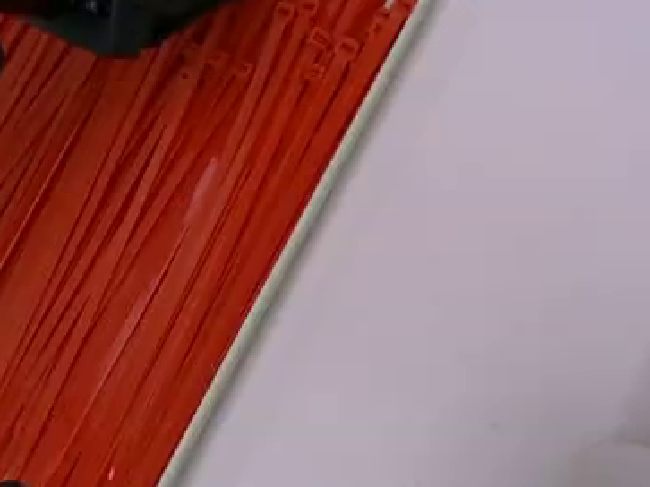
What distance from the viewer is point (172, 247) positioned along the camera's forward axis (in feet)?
1.05

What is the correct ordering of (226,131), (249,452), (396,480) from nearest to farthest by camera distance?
1. (396,480)
2. (249,452)
3. (226,131)

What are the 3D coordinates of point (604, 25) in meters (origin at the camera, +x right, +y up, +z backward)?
(0.119, 0.093, -0.293)

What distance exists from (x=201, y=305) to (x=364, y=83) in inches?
4.71

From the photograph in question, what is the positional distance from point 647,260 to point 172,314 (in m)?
0.20

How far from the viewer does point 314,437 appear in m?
0.28

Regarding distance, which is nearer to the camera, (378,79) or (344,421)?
(344,421)

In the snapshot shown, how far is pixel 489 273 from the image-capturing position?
0.28 meters

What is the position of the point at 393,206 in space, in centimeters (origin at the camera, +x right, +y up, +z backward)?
(3.0, 1.6, -30.1)

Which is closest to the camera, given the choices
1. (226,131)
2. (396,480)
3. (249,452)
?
(396,480)

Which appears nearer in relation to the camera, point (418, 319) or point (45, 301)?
point (418, 319)

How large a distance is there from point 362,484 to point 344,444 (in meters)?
0.02

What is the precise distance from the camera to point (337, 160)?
0.990 ft

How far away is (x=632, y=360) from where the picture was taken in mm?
254

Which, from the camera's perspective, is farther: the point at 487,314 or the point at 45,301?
the point at 45,301

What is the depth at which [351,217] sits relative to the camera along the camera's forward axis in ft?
1.00

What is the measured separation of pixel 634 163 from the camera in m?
0.27

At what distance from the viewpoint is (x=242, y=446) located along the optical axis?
0.29 m

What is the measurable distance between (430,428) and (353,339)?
0.158 ft

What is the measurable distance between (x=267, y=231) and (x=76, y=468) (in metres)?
0.13

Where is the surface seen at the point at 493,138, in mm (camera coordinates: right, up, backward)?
(72, 44, -295)

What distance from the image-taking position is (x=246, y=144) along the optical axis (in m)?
0.32
